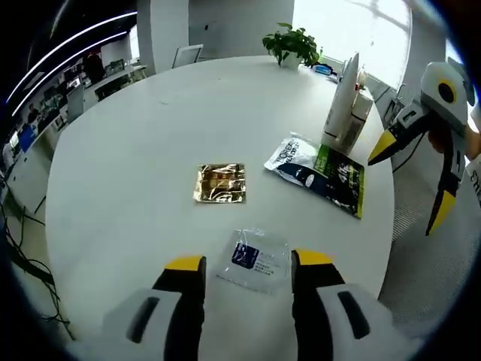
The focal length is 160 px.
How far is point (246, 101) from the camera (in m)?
0.367
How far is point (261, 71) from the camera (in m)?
0.650
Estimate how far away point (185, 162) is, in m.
0.222
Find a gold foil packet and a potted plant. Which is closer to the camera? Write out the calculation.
Gold foil packet: pixel (221, 182), depth: about 20.2 cm
Potted plant: pixel (293, 48), depth: about 66.5 cm
Comparison: 20.2 < 66.5
Closer to the camera: gold foil packet
